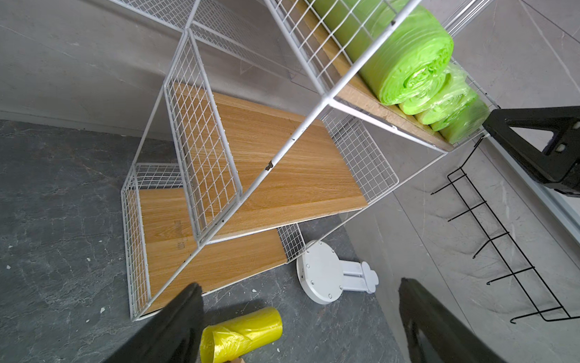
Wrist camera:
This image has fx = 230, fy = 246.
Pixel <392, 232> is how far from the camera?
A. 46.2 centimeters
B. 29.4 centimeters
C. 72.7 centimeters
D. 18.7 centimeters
C. 72.7 centimeters
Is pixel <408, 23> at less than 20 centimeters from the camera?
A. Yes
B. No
A. Yes
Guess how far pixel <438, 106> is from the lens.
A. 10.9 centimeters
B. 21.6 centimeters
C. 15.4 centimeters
B. 21.6 centimeters
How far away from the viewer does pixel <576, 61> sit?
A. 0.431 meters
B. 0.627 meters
A. 0.431 meters
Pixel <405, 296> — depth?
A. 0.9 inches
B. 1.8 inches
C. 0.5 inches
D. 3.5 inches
D. 3.5 inches
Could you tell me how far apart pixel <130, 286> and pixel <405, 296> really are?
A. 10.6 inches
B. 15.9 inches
B. 15.9 inches
